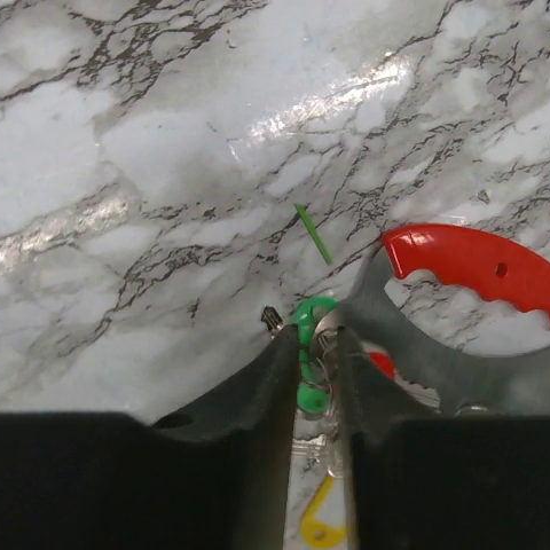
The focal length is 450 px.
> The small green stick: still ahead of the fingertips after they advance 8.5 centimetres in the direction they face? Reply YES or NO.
NO.
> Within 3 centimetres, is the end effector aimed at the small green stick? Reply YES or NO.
YES.
